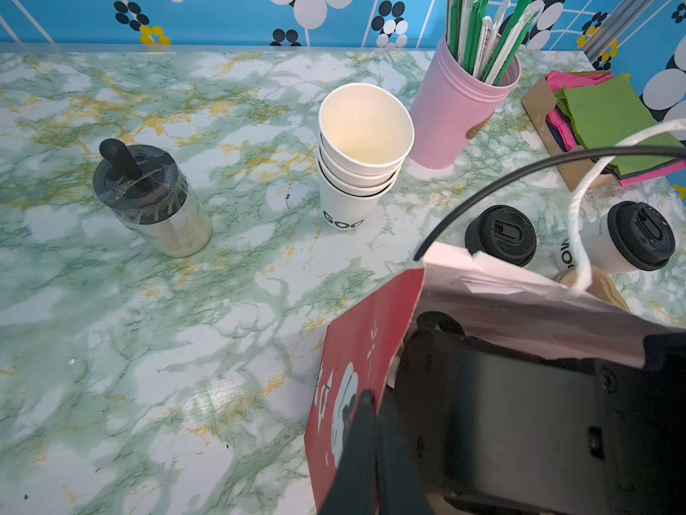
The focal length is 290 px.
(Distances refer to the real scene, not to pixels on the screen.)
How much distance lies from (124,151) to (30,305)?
0.20 metres

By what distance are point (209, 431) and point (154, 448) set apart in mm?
46

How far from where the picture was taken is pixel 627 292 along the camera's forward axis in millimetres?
433

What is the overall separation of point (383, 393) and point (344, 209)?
25.0cm

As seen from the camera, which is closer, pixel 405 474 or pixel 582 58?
pixel 405 474

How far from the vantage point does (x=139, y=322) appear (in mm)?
331

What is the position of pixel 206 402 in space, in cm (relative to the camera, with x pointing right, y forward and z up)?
(-13.5, 31.8, -13.5)

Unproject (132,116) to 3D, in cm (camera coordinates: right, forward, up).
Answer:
(-27.3, 39.9, 17.5)

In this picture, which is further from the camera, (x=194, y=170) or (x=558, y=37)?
(x=558, y=37)

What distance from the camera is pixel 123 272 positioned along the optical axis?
0.34m

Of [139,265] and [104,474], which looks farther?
[139,265]

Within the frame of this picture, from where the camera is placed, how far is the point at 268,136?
420 mm

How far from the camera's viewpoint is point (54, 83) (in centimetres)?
39.5

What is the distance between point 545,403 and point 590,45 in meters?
0.97

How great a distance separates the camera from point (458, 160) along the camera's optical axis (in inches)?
18.16

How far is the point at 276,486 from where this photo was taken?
0.30 meters

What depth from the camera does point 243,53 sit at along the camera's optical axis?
45.7 centimetres

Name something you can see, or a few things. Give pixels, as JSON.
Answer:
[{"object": "thin black cable", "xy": [655, 150]}]
